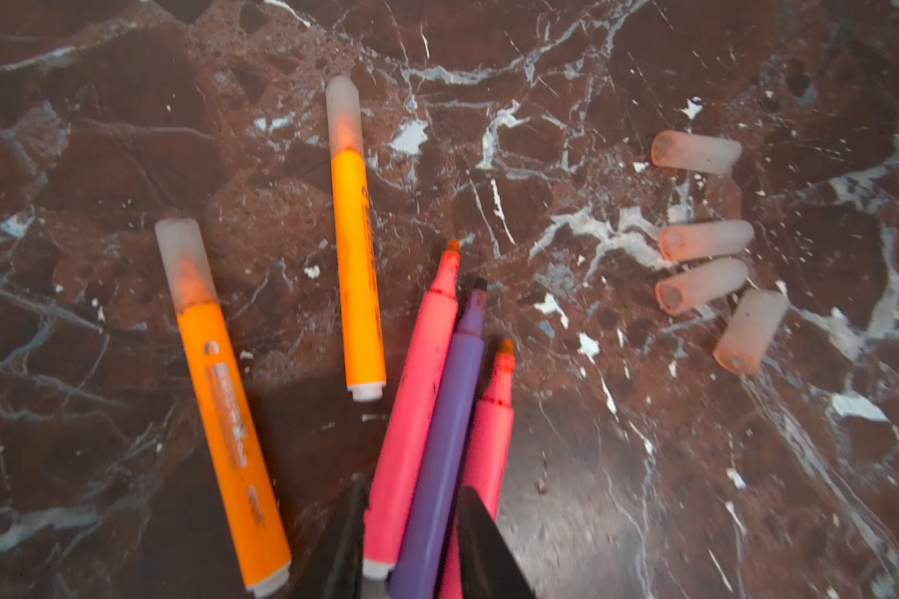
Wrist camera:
If something struck the pale translucent cap at column 181, row 245 on its left as seen in the photo, would the pale translucent cap at column 181, row 245 move toward the edge or the middle of the frame?

the middle

To drag a selection box from the center of the purple pen at column 414, row 575 to the center of the pale translucent cap at column 181, row 245 in top-origin pixel coordinates, would the y displacement be positive or negative?

negative

If an outpainting tool extended the scene outward past the orange pen at column 245, row 484, away from the purple pen at column 414, row 575, which border would grow, left or right?

left

From the camera's view, would pushing the purple pen at column 414, row 575 on its right side make it slide toward the pale translucent cap at column 181, row 245?

yes

Sorting the orange pen at column 245, row 484 and the pale translucent cap at column 181, row 245 by pixel row counted from the top, largest first, which ends up first in the list: the pale translucent cap at column 181, row 245 or the orange pen at column 245, row 484?

the orange pen

